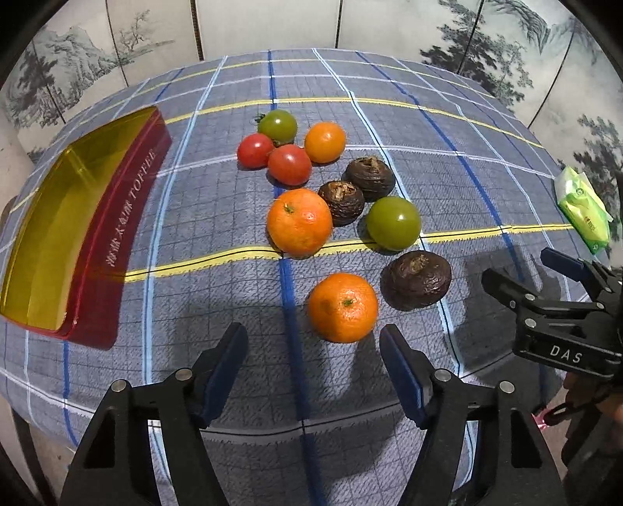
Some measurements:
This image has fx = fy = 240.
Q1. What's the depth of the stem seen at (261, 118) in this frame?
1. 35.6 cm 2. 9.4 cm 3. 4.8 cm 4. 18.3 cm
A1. 4

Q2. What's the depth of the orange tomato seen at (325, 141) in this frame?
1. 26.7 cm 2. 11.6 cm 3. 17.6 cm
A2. 3

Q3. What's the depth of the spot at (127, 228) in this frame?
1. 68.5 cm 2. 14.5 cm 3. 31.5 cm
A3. 2

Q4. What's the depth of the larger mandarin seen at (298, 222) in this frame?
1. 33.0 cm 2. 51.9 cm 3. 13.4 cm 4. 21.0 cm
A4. 3

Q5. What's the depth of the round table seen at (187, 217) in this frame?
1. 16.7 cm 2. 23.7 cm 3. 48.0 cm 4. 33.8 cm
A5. 1

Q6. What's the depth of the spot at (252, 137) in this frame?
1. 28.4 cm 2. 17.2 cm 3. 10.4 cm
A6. 2

